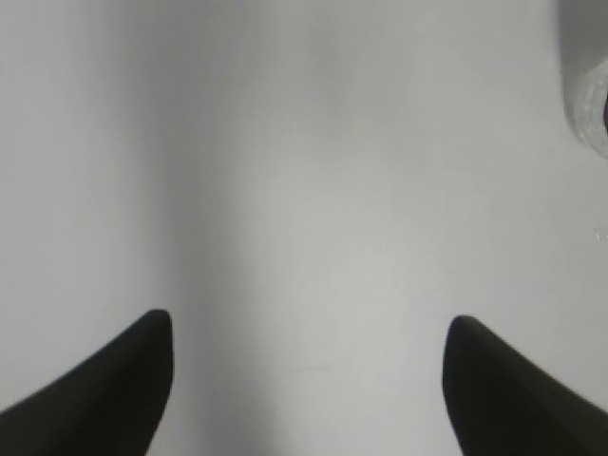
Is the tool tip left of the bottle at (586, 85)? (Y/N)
Y
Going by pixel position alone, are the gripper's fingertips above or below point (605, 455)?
above
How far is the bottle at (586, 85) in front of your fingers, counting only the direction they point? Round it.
18cm
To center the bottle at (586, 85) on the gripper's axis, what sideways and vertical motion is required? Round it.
right 16cm, up 4cm
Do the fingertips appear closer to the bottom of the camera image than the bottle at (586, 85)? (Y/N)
Y
